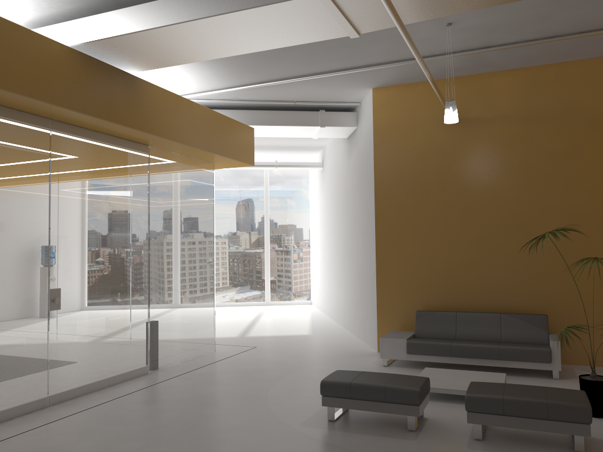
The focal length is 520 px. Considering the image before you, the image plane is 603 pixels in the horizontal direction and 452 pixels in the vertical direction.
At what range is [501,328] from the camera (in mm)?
7621

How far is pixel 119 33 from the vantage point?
558 centimetres

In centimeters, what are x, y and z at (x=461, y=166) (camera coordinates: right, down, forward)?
(257, -96, 835)

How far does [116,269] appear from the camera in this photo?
22.8ft

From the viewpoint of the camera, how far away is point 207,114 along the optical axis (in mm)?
8171

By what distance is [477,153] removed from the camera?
8.26 metres

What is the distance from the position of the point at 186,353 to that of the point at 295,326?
13.2 ft

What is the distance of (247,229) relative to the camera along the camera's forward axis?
16.7 m

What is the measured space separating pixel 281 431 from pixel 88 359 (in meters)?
2.87

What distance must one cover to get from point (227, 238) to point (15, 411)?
1120 centimetres

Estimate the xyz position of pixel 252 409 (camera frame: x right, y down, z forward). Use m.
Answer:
(-0.53, 2.00, 5.69)

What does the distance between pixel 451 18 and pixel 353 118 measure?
3929 millimetres

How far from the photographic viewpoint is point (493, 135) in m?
8.19

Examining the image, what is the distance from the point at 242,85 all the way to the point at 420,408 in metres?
5.94

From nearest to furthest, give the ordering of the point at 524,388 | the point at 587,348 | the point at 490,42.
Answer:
the point at 524,388 < the point at 490,42 < the point at 587,348

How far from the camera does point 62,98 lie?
18.4ft

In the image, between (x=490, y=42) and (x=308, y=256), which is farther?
(x=308, y=256)

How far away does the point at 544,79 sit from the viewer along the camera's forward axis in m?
7.93

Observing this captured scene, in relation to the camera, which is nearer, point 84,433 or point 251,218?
point 84,433

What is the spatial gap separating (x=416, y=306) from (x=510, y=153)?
2828 mm

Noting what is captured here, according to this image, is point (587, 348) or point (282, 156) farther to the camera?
point (282, 156)

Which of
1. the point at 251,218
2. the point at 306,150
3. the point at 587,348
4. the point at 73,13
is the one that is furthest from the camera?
the point at 251,218

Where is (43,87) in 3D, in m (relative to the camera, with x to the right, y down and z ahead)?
(-2.66, -1.43, 5.38)
